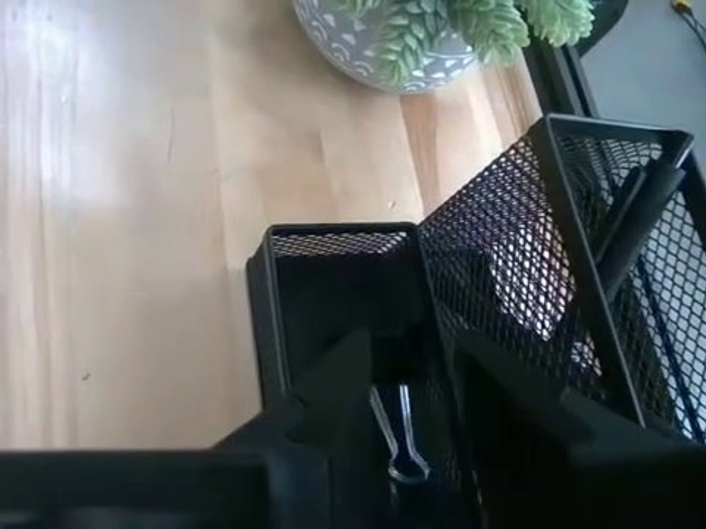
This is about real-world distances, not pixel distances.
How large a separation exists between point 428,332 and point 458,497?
50mm

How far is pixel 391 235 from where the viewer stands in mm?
162

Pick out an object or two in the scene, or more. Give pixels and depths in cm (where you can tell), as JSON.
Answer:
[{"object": "small clip", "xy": [400, 426], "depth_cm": 15.3}, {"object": "dark pen", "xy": [630, 221], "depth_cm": 12.4}, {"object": "black mesh organizer", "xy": [586, 279]}]

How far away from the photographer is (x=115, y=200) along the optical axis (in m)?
0.161

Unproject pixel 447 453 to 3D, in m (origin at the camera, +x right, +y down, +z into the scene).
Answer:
(0.029, 0.057, 0.142)

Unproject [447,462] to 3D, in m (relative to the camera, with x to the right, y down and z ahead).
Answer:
(0.029, 0.059, 0.142)

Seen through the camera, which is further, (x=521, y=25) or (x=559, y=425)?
(x=521, y=25)

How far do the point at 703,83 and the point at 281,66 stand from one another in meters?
2.668

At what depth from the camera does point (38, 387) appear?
0.136m

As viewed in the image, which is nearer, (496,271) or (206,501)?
(206,501)

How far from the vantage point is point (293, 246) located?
152mm

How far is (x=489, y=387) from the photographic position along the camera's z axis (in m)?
0.081

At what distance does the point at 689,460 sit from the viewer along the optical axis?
0.037m

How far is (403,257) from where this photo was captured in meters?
0.167

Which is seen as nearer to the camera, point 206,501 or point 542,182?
point 206,501

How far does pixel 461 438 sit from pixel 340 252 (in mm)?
71

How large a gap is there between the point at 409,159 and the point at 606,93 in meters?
1.970

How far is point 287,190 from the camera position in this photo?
7.30 inches
